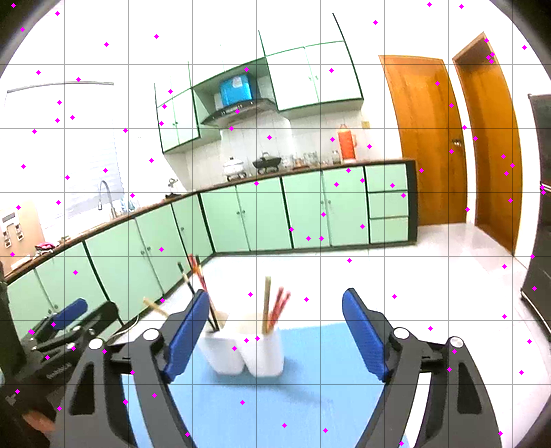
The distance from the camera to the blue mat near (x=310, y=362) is 0.34 m.
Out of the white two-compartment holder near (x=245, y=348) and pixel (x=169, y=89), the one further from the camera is pixel (x=169, y=89).
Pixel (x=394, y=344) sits 0.07 m from the camera.
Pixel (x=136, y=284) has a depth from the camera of 1.33 m.
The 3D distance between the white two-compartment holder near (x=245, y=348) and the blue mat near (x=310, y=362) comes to 0.14 m.
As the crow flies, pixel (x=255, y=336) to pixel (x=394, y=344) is 0.24 m.
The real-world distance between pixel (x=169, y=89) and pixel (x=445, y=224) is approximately 3.70 m.
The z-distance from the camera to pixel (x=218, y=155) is 2.51 m.
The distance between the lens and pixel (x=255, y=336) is 0.28 m.
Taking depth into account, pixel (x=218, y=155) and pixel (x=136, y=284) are 1.84 m apart.
